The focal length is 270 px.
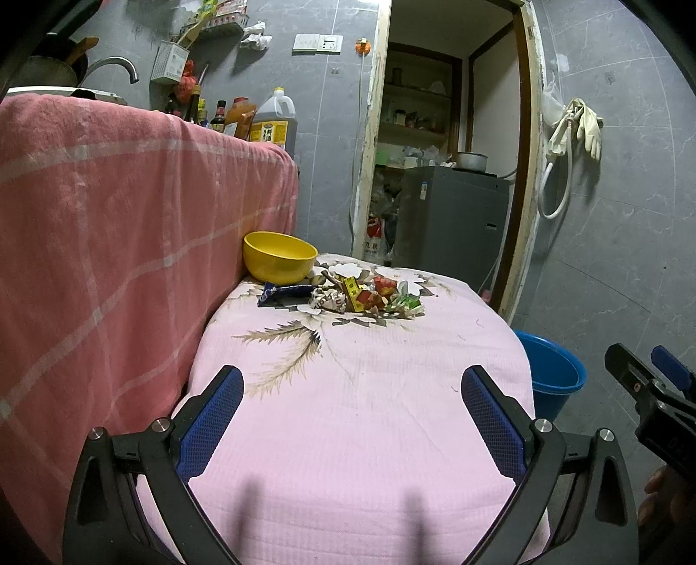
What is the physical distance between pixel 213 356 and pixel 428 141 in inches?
90.61

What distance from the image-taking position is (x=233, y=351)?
0.272 meters

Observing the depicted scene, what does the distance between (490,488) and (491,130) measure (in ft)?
6.381

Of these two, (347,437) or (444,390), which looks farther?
(444,390)

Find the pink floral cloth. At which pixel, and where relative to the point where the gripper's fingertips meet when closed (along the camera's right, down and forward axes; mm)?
[348,413], offset (0, 75, 94)

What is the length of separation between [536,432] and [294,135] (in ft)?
2.718

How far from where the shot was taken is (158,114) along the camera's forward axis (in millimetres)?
139

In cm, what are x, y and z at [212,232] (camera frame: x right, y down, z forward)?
(-17.2, -7.5, 29.6)

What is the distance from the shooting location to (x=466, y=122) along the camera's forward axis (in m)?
1.685

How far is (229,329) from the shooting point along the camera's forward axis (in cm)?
30.5

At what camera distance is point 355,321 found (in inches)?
14.21

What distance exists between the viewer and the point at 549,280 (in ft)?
2.988

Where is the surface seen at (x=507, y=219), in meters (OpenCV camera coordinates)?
(0.898, -0.414, 1.281)

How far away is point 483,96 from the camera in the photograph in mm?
1392

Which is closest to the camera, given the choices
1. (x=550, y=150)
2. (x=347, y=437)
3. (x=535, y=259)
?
(x=347, y=437)

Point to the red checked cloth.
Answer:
[109, 239]

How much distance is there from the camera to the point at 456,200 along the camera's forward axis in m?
1.222

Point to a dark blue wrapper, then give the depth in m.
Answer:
[283, 294], 0.389 m

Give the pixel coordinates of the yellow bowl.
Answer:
(279, 257)

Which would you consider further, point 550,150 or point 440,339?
point 550,150

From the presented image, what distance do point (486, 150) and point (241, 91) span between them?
62.05 inches
